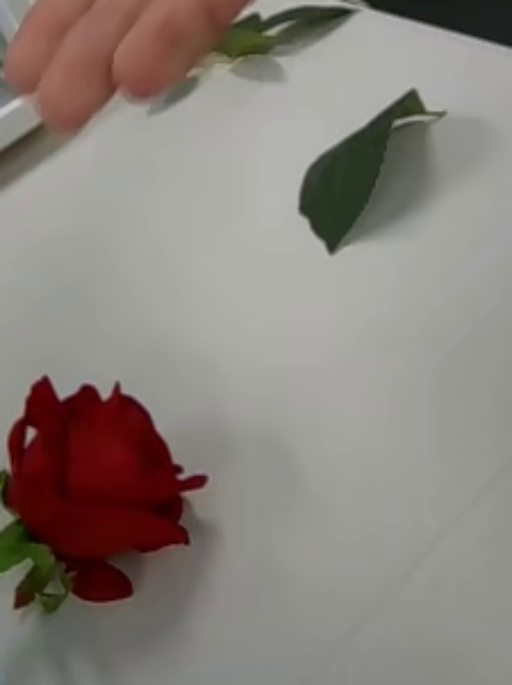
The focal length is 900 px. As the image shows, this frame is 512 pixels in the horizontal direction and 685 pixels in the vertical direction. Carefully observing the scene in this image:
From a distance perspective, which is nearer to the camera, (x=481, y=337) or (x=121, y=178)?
(x=481, y=337)

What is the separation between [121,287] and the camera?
51.3 centimetres

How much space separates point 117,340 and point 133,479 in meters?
0.149

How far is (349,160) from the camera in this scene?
0.473 meters

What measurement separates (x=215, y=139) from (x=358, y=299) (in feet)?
0.645

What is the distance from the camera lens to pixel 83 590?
1.219ft

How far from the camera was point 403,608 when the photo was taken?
1.068 ft

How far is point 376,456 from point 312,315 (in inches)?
3.63

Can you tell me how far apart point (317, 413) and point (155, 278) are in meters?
0.150

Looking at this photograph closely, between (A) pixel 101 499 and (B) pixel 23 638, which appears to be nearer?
(A) pixel 101 499

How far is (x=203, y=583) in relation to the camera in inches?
14.47

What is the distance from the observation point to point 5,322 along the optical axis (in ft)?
1.761

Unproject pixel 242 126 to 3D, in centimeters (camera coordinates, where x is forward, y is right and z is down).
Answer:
(57.3, -0.9, -14.1)

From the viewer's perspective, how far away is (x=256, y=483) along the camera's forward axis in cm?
38.8

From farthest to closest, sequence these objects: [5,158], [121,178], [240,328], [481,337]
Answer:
[5,158]
[121,178]
[240,328]
[481,337]

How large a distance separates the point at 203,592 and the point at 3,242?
1.035 feet

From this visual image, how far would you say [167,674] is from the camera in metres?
0.350

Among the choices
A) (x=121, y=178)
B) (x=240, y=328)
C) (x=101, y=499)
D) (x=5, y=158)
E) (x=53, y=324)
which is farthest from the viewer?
(x=5, y=158)

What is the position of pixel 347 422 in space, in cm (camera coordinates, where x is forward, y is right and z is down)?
(38.7, 3.9, 3.3)

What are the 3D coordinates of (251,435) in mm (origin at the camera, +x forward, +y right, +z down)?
(406, -1, 40)

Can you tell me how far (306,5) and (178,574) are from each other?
44.1cm

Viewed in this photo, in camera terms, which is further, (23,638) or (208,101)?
(208,101)

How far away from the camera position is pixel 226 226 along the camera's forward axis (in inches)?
20.09
